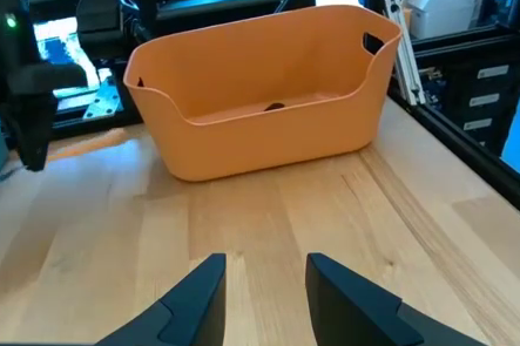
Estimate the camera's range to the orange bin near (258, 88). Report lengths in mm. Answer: 521 mm from the camera.
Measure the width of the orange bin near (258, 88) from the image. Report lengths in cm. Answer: Something like 24.7 cm.
